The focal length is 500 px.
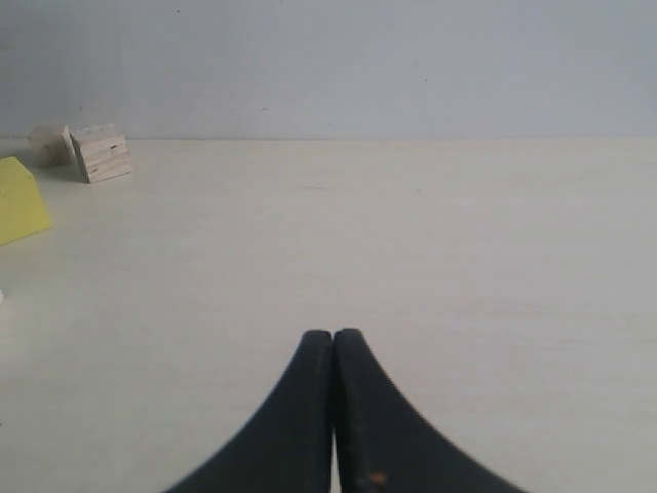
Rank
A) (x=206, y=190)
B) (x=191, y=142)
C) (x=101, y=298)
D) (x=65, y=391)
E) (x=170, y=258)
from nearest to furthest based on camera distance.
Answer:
(x=65, y=391)
(x=101, y=298)
(x=170, y=258)
(x=206, y=190)
(x=191, y=142)

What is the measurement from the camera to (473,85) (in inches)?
25.19

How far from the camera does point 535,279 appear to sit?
42.6 cm

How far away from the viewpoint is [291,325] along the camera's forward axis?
384 millimetres

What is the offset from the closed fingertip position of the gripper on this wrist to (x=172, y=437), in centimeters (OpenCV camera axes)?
(-9.4, 9.2, 18.7)

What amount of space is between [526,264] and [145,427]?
0.33 meters

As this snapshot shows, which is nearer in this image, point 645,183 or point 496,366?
point 496,366

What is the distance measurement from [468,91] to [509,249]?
10.32 inches

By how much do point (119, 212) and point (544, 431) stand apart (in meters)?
0.44

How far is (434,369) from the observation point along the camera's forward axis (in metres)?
0.35

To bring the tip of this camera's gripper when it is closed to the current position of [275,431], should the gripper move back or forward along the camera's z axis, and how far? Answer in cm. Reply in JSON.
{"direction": "back", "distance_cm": 4.5}

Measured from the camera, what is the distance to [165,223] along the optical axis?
513 millimetres

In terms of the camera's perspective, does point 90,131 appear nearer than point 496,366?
No

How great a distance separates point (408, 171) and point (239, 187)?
200 millimetres

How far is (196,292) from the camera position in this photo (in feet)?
1.38

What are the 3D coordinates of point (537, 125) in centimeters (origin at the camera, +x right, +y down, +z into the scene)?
(27.5, -13.2, 66.5)

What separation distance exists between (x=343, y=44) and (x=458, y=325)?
388 millimetres

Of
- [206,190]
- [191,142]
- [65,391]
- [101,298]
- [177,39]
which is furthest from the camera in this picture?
[191,142]

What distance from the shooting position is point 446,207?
530mm

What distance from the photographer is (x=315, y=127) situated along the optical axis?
0.68 meters

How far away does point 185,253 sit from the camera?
46.7 cm

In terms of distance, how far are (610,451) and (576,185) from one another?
1.139ft

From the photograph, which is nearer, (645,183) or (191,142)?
(645,183)

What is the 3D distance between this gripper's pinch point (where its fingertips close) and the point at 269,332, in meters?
0.27

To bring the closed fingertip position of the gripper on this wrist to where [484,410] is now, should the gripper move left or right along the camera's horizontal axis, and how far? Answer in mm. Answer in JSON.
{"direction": "right", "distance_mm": 96}

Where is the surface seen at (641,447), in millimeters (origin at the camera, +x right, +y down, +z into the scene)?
(181, 127, 294)

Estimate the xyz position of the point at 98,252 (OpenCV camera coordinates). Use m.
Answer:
(-0.212, 0.023, 0.472)
